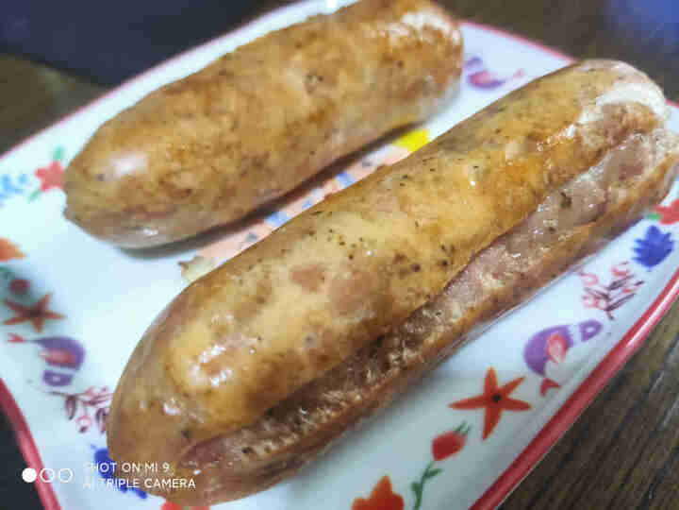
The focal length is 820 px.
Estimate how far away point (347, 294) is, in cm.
14.8
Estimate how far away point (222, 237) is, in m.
0.207
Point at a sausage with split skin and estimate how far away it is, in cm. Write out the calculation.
Position in the image: (365, 280)
Opposite edges: (116, 457), (644, 76)
Apparent span = sqrt((644 - 116)**2 + (457 - 76)**2) = 651 px
Physical span ~ 12.0 cm
Distance from the camera = focal length * physical span / apparent span = 820 * 12.0 / 651 = 15.1 cm
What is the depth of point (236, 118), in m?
0.192
